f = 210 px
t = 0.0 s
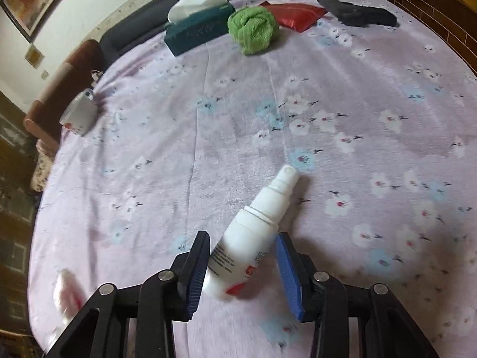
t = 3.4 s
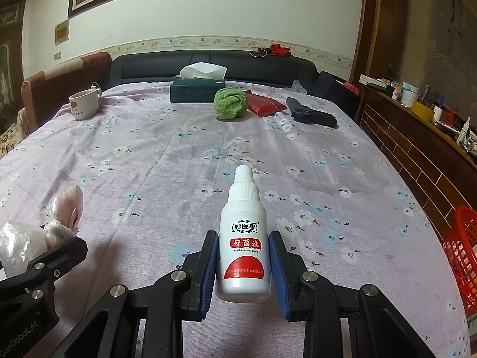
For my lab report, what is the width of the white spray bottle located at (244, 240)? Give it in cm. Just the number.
2.7
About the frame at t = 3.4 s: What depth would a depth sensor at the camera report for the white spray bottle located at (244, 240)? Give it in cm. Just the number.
10.6
